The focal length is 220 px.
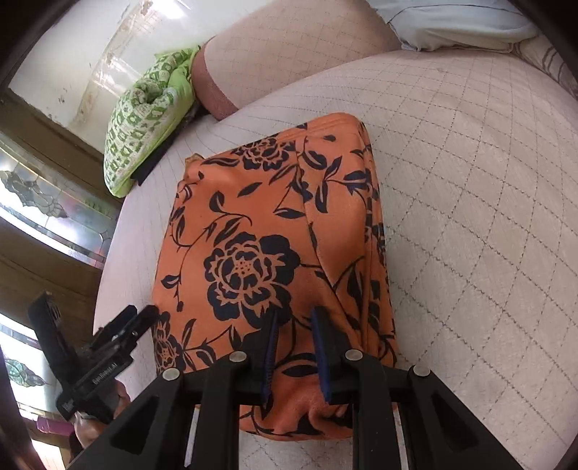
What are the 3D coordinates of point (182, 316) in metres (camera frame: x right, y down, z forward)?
(-0.102, 0.059, 0.181)

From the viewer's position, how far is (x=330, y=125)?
0.17 m

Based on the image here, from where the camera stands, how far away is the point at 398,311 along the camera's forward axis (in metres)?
0.14

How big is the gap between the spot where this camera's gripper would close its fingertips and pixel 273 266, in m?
0.03

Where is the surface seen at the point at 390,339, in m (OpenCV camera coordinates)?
(0.055, 0.049, 0.109)

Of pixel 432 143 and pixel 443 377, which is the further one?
pixel 432 143

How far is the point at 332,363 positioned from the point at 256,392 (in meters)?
0.03

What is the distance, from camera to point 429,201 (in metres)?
0.15

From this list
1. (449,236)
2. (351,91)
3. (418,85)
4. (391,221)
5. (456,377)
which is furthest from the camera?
(351,91)

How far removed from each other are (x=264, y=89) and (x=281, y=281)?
1.602 ft

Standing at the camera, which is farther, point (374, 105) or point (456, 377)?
point (374, 105)

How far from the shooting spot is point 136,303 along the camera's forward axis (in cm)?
31.9

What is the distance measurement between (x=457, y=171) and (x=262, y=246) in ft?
0.57

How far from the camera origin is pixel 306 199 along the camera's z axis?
150mm

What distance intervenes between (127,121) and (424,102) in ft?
2.01

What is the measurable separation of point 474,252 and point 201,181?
0.28 meters

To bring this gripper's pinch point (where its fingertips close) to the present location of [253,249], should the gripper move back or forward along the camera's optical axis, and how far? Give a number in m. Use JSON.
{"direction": "forward", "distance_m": 0.027}

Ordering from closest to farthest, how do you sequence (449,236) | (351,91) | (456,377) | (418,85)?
(456,377)
(449,236)
(418,85)
(351,91)

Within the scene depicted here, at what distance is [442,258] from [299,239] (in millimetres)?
103

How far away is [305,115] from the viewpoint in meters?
0.28

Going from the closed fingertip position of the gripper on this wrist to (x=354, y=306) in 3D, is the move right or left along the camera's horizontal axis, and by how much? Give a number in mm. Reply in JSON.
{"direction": "right", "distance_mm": 32}

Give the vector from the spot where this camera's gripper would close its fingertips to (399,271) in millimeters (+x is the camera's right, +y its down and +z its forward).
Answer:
(75, -23, 16)

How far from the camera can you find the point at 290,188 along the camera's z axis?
0.534ft

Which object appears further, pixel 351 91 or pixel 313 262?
pixel 351 91

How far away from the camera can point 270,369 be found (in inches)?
3.01

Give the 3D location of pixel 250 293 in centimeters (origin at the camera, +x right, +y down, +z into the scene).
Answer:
(-2.9, 2.7, 14.6)

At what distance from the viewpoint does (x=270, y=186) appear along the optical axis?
0.18 m
